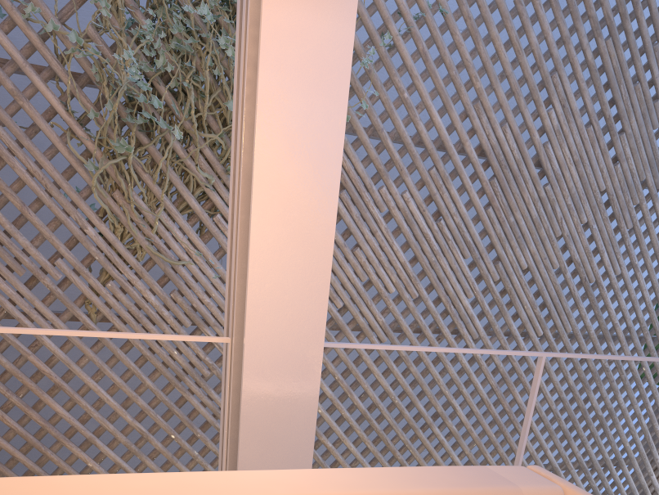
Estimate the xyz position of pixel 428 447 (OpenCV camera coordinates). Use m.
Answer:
(0.51, 0.96, 3.36)

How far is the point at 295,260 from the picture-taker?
124 cm

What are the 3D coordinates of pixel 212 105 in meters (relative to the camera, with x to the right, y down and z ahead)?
(-0.42, -0.46, 2.78)

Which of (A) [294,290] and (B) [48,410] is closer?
(A) [294,290]

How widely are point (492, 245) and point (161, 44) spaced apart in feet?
5.45

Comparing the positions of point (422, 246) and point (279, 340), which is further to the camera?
point (422, 246)

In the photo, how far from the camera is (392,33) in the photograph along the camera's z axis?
311 centimetres

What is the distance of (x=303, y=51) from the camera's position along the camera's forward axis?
48.3 inches

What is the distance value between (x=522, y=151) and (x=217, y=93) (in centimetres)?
144

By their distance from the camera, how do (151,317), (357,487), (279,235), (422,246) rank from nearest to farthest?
(357,487)
(279,235)
(151,317)
(422,246)

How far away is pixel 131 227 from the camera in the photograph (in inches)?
104

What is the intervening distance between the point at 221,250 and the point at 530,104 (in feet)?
8.98

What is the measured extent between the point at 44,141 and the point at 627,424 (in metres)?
3.60

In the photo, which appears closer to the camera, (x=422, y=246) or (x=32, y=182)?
(x=32, y=182)

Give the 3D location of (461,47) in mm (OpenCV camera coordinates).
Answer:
(530, -738, 3259)

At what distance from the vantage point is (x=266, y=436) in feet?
4.03

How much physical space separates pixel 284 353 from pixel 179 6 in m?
1.91

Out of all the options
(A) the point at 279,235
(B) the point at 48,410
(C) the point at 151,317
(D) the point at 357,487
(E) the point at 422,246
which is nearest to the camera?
(D) the point at 357,487

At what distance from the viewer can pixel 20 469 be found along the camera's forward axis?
3832 mm

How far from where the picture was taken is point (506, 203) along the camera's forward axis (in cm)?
344

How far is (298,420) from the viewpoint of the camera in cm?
125

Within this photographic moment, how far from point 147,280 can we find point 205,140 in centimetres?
54

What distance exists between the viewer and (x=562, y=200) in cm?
359
